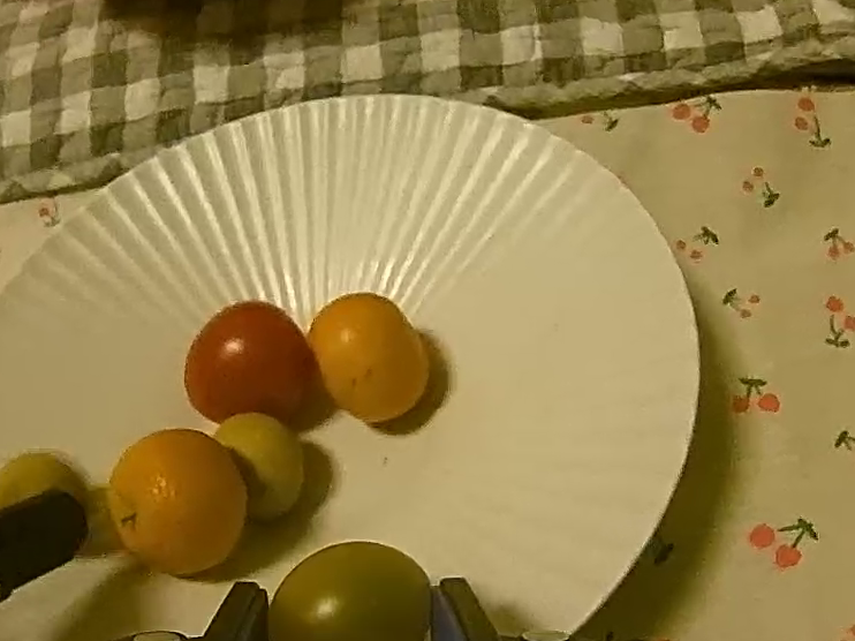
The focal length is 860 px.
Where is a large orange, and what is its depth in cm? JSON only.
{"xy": [174, 490], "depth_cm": 19.5}
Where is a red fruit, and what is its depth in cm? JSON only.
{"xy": [250, 360], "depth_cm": 23.0}
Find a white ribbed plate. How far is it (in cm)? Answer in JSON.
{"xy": [552, 298], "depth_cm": 22.8}
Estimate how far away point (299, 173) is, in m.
0.28
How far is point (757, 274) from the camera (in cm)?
24.4
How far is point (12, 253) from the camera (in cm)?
34.0
